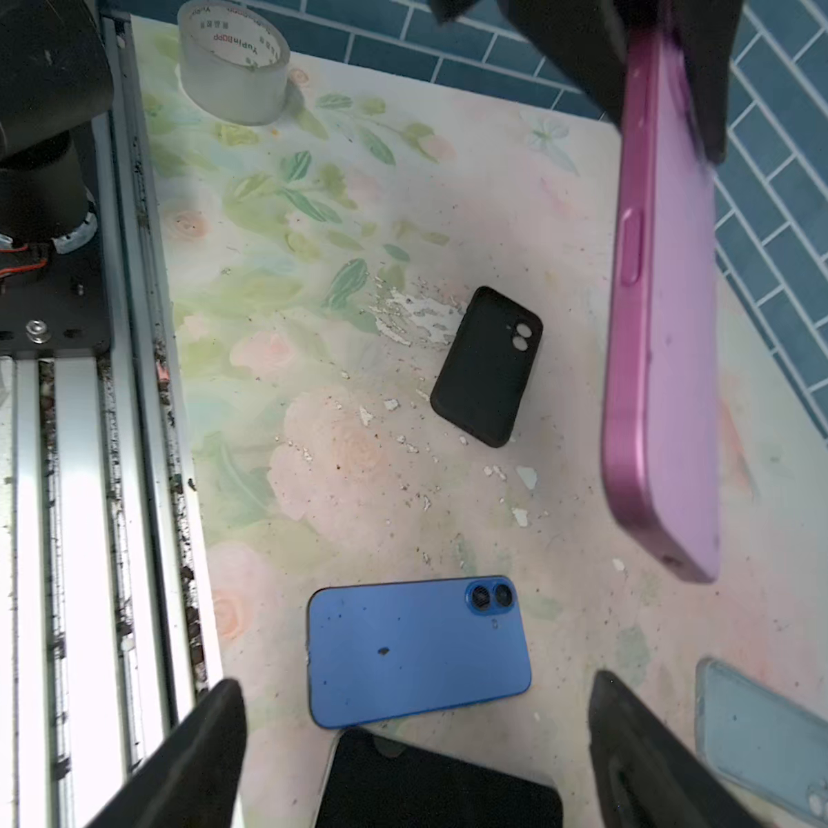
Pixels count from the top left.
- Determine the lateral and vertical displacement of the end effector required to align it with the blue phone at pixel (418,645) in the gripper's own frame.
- Right by 0.9 centimeters and down by 15.8 centimeters
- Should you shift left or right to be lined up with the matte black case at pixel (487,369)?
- Right
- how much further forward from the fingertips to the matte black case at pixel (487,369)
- 33.5 centimeters
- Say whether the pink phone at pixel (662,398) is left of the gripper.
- Nope
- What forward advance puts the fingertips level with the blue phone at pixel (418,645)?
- 14.6 centimeters
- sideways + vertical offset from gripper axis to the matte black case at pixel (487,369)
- Right by 7.6 centimeters and down by 5.3 centimeters
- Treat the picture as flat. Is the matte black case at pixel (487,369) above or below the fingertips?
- Above
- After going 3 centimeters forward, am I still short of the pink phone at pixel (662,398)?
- Nope
